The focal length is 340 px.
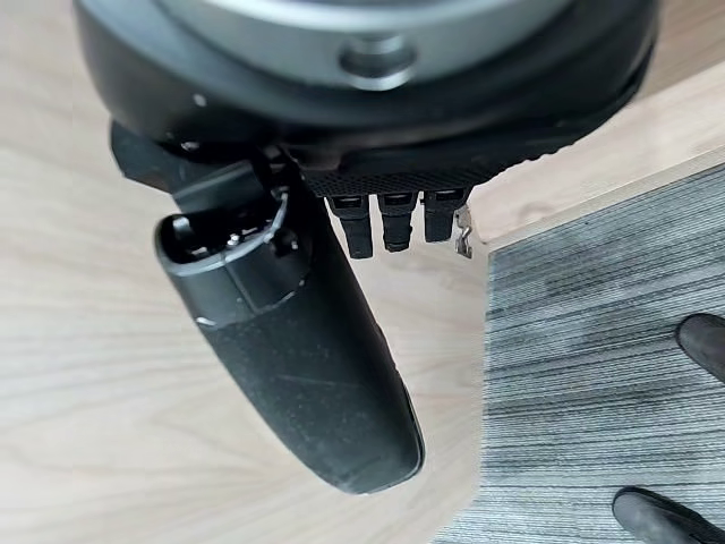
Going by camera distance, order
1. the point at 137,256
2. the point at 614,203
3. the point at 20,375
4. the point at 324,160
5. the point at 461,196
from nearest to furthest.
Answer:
the point at 324,160 → the point at 461,196 → the point at 20,375 → the point at 137,256 → the point at 614,203

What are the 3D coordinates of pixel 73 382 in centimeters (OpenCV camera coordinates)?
(-14.9, 5.2, 17.7)

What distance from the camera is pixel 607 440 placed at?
1.722 ft

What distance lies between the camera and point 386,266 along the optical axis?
0.390 metres

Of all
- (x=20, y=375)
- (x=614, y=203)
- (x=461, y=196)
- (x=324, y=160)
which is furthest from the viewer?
(x=614, y=203)

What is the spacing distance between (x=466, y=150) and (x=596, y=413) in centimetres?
63.6

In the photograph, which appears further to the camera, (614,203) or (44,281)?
(614,203)

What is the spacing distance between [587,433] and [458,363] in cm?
23.8

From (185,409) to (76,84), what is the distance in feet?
0.636

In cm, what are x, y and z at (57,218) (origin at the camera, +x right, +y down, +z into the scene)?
(-15.4, -3.3, 17.4)

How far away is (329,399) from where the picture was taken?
71 millimetres

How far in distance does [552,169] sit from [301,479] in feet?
1.837

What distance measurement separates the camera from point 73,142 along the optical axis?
179mm

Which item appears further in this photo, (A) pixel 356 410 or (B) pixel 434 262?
(B) pixel 434 262

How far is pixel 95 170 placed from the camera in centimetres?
18.7

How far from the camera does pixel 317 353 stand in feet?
0.213

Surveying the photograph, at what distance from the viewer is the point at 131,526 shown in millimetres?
195

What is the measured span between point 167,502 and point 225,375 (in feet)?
0.261

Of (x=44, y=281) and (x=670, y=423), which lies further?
(x=670, y=423)

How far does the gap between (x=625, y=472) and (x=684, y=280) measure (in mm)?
294

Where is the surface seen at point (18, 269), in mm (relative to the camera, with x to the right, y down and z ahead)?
(-163, -6, 162)

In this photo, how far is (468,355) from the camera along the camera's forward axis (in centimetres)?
56.0

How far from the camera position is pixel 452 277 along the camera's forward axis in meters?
0.522
